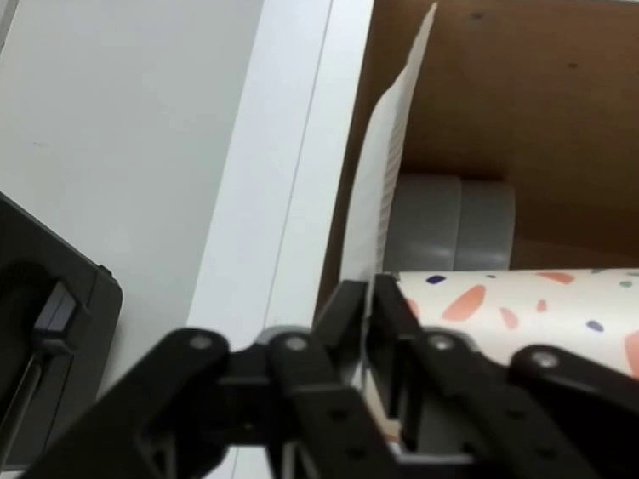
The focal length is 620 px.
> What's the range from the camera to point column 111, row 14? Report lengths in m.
0.696
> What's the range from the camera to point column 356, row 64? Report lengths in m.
0.277
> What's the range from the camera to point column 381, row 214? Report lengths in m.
0.189
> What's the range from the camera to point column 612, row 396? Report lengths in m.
0.121
